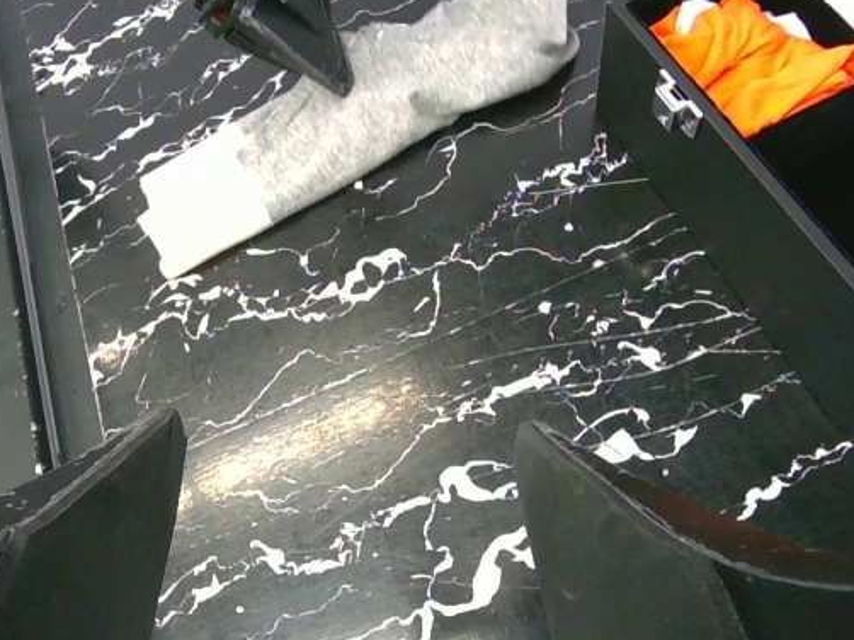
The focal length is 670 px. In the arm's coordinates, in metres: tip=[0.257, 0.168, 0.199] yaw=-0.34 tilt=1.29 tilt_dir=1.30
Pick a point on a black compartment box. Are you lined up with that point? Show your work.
Black compartment box: at (781, 206)
Going straight down, the gripper lands at: (439, 544)
Gap right in the image ≈ 0.149 m
Gap up in the image ≈ 0.111 m
Image right, in the arm's axes = (cos(yaw), sin(yaw)) = (cos(-0.34), sin(-0.34)) = (0.943, -0.333)
Image up, in the arm's axes = (-sin(yaw), cos(yaw)) = (0.333, 0.943)
Move = gap right × image right + gap up × image up = 0.149 × (0.943, -0.333) + 0.111 × (0.333, 0.943) = (0.177, 0.055) m
Goal = tip + move = (0.257, 0.168) + (0.177, 0.055) = (0.434, 0.223) m
Length of the move = √(0.177² + 0.055²) = 0.185 m
Lined up (within 0.02 m)? 0.185 ≥ 0.02, so no
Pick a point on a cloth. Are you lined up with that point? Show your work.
Cloth: at (495, 41)
Going straight down, the gripper lands at: (439, 544)
Gap right in the image ≈ 0.053 m
Gap up in the image ≈ 0.278 m
Image right, in the arm's axes = (cos(yaw), sin(yaw)) = (cos(-0.34), sin(-0.34)) = (0.943, -0.333)
Image up, in the arm's axes = (-sin(yaw), cos(yaw)) = (0.333, 0.943)
Move = gap right × image right + gap up × image up = 0.053 × (0.943, -0.333) + 0.278 × (0.333, 0.943) = (0.143, 0.245) m
Goal = tip + move = (0.257, 0.168) + (0.143, 0.245) = (0.400, 0.413) m
Length of the move = √(0.143² + 0.245²) = 0.284 m
Lined up (within 0.02 m)? 0.284 ≥ 0.02, so no
